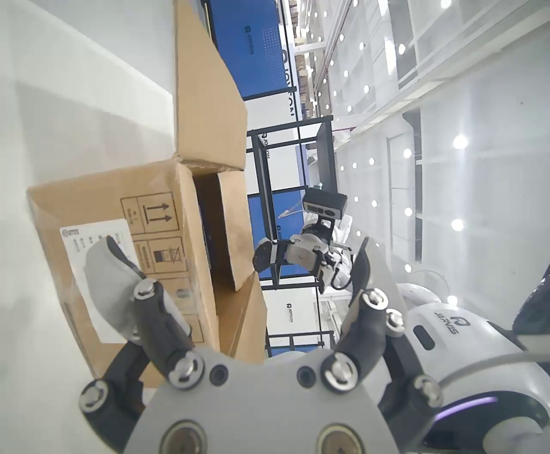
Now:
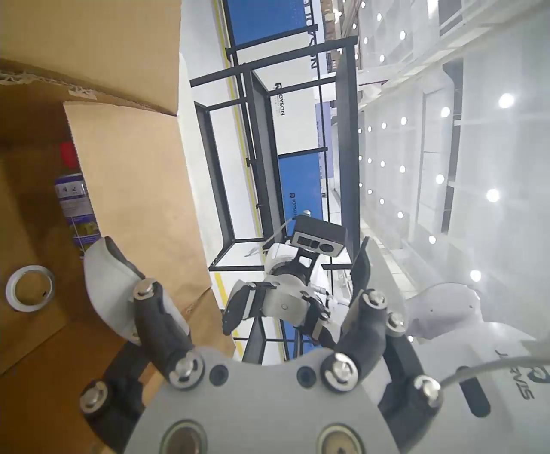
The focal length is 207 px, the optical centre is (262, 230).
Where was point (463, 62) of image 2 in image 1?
[420, 111]
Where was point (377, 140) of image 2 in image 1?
[349, 178]
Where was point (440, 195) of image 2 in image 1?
[410, 227]
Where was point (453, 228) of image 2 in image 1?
[425, 257]
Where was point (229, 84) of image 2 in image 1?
hidden
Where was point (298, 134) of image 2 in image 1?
[283, 173]
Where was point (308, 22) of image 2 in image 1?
[289, 85]
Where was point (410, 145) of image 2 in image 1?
[380, 182]
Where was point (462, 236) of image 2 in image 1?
[434, 261]
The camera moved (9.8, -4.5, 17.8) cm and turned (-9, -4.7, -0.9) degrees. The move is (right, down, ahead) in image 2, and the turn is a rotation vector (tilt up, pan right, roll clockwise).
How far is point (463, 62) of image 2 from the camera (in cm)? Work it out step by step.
Match in image 1: (420, 111)
Lens distortion: too large to triangulate
Depth by eye ≈ 323.6 cm
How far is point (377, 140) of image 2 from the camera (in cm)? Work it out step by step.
Match in image 1: (349, 178)
Lens distortion: small
With the camera's turn undone = (349, 178) rotated by (9, 4.7, 0.9) degrees = (376, 140)
Shift in x = 376 - 377 = -1 px, too small to triangulate
Depth by eye ≈ 556.9 cm
